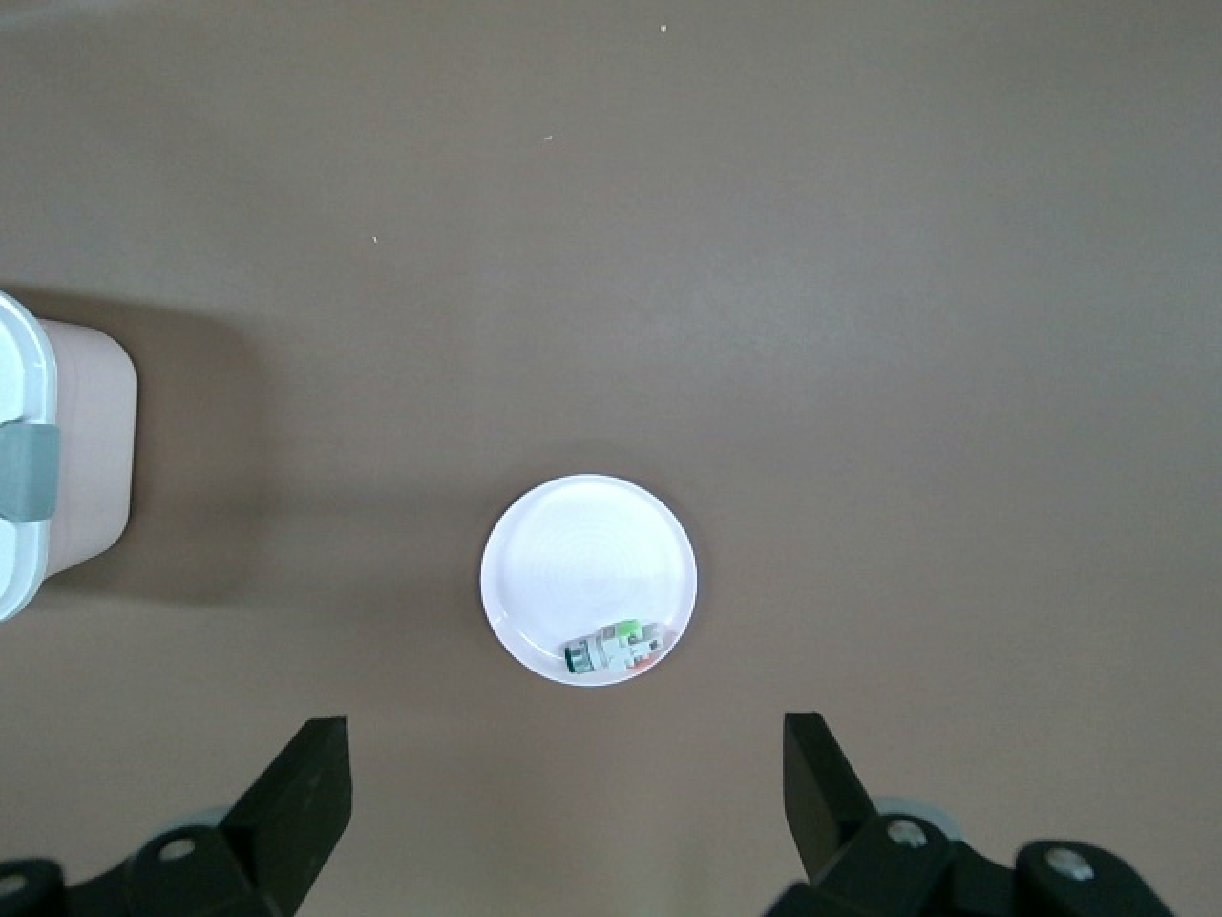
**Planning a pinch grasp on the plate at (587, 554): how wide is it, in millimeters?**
184

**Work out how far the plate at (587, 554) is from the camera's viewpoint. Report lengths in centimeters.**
64.2

